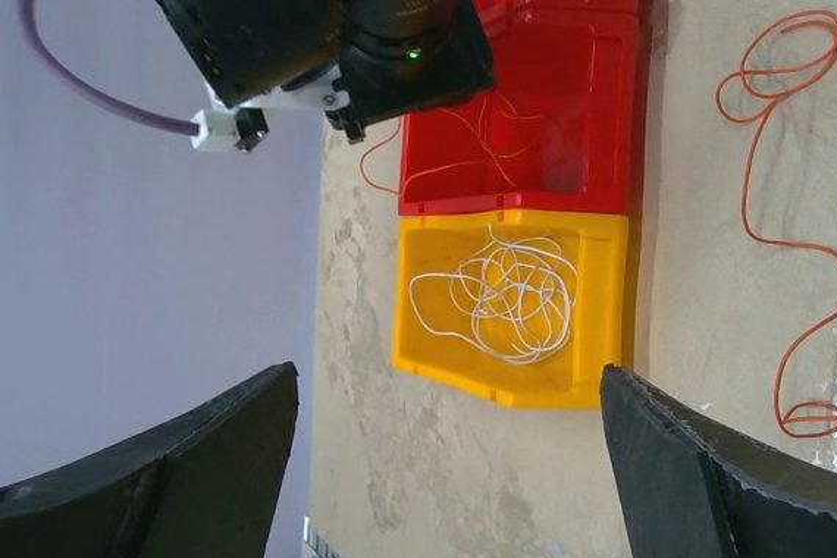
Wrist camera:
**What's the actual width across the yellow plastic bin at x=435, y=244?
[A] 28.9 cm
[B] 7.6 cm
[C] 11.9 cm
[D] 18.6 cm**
[C] 11.9 cm

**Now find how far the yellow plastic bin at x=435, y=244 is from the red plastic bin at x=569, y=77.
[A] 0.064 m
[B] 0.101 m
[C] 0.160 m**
[C] 0.160 m

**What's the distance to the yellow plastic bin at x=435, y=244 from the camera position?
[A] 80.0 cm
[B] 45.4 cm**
[B] 45.4 cm

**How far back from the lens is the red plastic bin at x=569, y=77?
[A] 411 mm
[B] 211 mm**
[A] 411 mm

